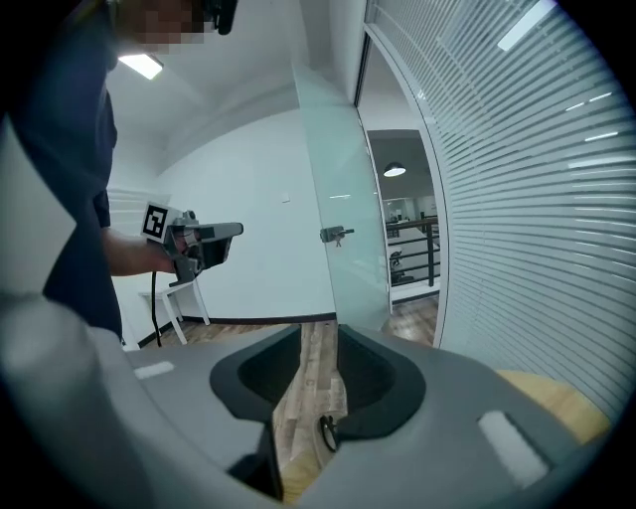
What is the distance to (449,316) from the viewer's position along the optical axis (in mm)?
537

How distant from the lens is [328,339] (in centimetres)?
134.5

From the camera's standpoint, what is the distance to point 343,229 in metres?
0.877

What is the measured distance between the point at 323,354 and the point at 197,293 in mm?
1907

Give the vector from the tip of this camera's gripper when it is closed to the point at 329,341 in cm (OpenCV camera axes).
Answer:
(9.2, 80.7, 120.8)

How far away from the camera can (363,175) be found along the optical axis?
3.939ft

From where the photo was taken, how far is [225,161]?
4.940 feet

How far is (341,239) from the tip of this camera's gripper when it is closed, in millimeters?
770

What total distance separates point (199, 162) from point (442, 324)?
9.607 ft

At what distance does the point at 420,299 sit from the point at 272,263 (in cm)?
190.8

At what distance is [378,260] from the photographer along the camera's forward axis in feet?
4.353

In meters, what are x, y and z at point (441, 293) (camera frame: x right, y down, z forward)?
(0.583, 0.200, 0.591)

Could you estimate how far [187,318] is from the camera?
1836mm

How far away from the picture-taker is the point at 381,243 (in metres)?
1.426

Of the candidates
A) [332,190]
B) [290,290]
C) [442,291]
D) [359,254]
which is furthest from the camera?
[290,290]

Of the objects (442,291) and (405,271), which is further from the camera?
(405,271)

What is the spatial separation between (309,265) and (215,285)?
1.336 meters

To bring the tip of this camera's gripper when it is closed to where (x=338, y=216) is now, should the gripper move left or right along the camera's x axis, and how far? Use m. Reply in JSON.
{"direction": "right", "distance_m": 0.111}

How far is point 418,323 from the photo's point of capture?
50.56 inches

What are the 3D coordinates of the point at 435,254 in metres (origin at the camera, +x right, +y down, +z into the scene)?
(1.745, 0.028, 1.943)

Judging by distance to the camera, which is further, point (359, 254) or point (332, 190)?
point (359, 254)

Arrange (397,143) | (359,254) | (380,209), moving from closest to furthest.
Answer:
1. (359,254)
2. (380,209)
3. (397,143)

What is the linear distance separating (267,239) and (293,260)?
0.379 metres

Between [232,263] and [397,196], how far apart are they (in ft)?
10.877

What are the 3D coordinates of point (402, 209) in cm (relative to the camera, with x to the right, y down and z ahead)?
(179.1, -93.4, 295.2)

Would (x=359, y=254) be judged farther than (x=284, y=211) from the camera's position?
No

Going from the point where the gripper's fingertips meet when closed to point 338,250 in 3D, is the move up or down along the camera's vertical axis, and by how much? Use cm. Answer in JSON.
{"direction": "up", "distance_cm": 6.5}
